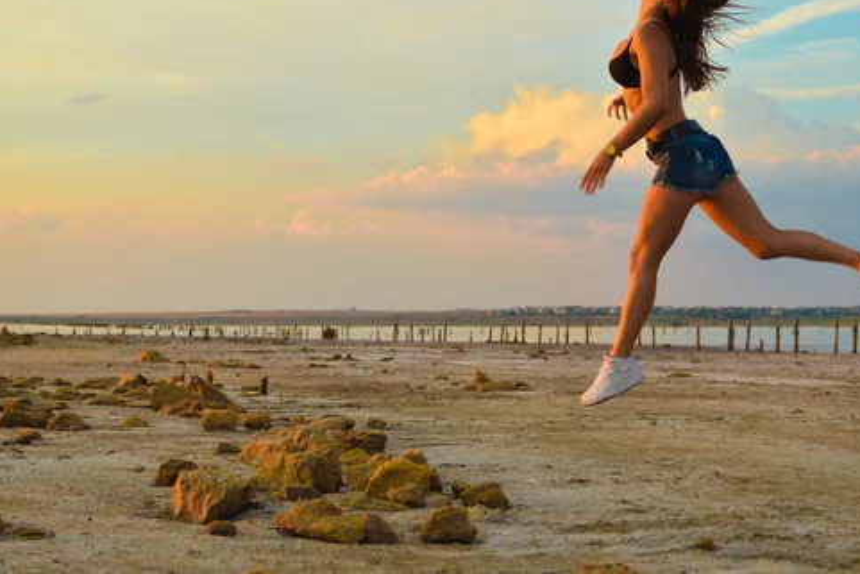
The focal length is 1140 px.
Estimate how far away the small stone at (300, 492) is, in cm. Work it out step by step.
Edge pixels: (277, 494), (322, 494)
Physical size ≈ 28.8 cm
Size in pixels = 322 - 277 = 45 px
Depth = focal length · physical size / size in pixels = 1140 · 28.8 / 45 = 729.6 cm
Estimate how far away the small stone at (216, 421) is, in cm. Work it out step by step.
Edge pixels: (200, 420), (237, 420)
Physical size ≈ 39.2 cm
Size in pixels = 237 - 200 = 37 px
Depth = focal length · physical size / size in pixels = 1140 · 39.2 / 37 = 1207.8 cm
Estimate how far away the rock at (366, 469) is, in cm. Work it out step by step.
Edge pixels: (385, 452), (350, 489)
Physical size ≈ 36.1 cm
Size in pixels = √((385 - 350)² + (489 - 452)²) = 51 px
Depth = focal length · physical size / size in pixels = 1140 · 36.1 / 51 = 806.9 cm
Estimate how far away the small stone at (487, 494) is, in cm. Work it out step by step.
Edge pixels: (457, 496), (510, 502)
Physical size ≈ 34.2 cm
Size in pixels = √((510 - 457)² + (502 - 496)²) = 53 px
Depth = focal length · physical size / size in pixels = 1140 · 34.2 / 53 = 735.6 cm
